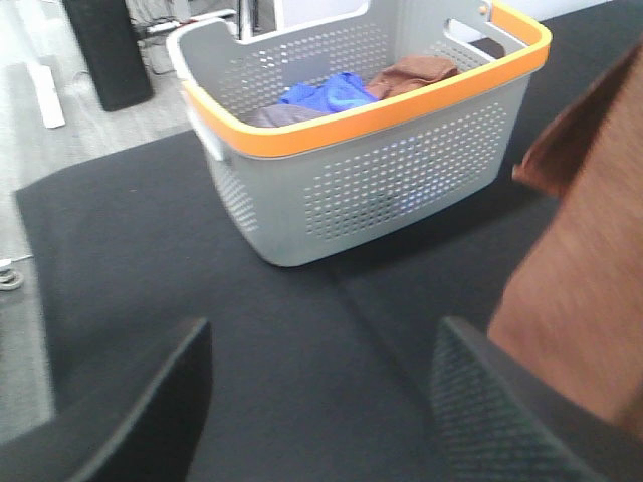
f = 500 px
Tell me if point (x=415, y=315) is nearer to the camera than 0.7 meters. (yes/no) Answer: yes
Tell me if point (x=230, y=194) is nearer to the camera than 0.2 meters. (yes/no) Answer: no
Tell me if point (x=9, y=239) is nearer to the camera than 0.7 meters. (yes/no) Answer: no
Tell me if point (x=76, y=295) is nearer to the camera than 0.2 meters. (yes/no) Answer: no
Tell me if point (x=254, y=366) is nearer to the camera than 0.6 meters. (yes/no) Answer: yes
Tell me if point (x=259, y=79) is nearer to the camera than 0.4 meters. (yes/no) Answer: no
